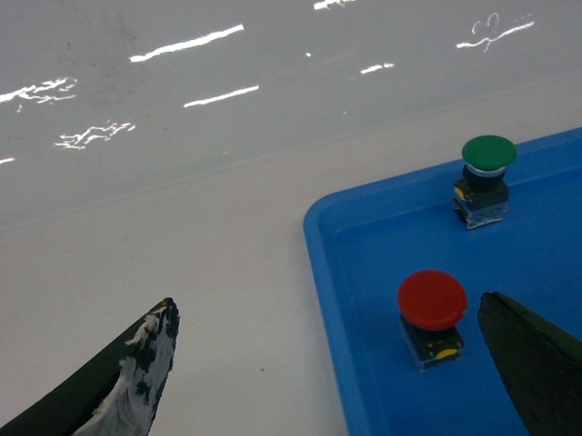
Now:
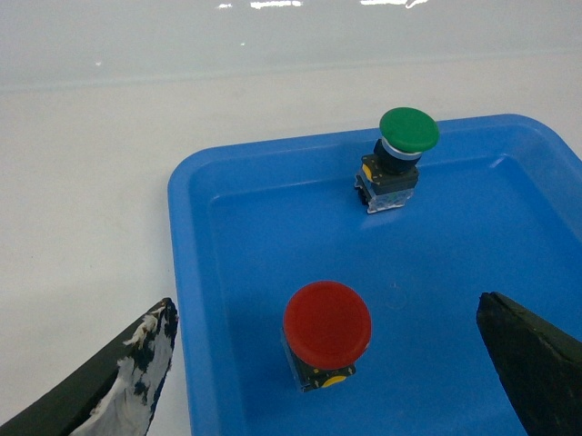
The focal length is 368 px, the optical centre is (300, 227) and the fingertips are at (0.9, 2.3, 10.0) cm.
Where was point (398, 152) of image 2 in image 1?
[482, 171]
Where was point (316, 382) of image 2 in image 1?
[430, 353]
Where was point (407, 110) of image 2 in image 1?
[486, 137]
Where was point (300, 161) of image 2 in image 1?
[403, 193]
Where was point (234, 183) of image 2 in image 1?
[352, 218]
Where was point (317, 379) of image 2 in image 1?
[431, 350]
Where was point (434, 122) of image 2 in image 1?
[510, 141]
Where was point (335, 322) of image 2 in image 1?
[436, 296]
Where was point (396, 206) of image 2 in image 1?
[494, 220]
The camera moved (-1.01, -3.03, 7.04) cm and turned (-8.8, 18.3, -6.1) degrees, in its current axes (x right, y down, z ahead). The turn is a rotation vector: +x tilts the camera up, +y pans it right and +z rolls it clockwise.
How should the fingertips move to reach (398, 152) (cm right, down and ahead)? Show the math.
Same point in image 1: (482, 171)
Lens distortion: small
With the camera's turn undone = (482, 171) rotated by (8.8, -18.3, 6.1) degrees = (362, 132)
Shift in x = 362 - 398 = -36 px
Pixels from centre = 362 - 300 = 62 px
Depth = (focal length * move right - pixels from centre * move ahead) / shift = (368 * (-1.01) - 62 * 7.04) / (-36) = (-371.68 - 436.48) / (-36) = -808.16 / (-36) = 22.4 cm
Right of the camera = (x - centre x) * depth / focal length = (398 - 300) * 22.4 / 368 = 6.0 cm
Down from the camera = (y - centre y) * depth / focal length = (152 - 227) * 22.4 / 368 = -4.6 cm
From the fingertips = (right, down, depth) - fingertips = (6.0, -4.6, 22.4) - (0.9, 2.3, 10.0) = (5.1, -6.9, 12.4) cm
Would the fingertips close on that exact spot? no
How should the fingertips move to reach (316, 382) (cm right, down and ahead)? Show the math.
Same point in image 1: (430, 353)
Lens distortion: small
With the camera's turn undone = (430, 353) rotated by (8.8, -18.3, 6.1) degrees = (295, 293)
Shift in y = 293 - 382 = -89 px
Pixels from centre = 293 - 227 = 66 px
Depth = (focal length * move down - pixels from centre * move ahead) / shift = (368 * (-3.03) - 66 * 7.04) / (-89) = (-1115.04 - 464.64) / (-89) = -1579.68 / (-89) = 17.7 cm
Right of the camera = (x - centre x) * depth / focal length = (316 - 300) * 17.7 / 368 = 0.8 cm
Down from the camera = (y - centre y) * depth / focal length = (382 - 227) * 17.7 / 368 = 7.5 cm
From the fingertips = (right, down, depth) - fingertips = (0.8, 7.5, 17.7) - (0.9, 2.3, 10.0) = (-0.1, 5.2, 7.7) cm
Would the fingertips close on that exact spot? no
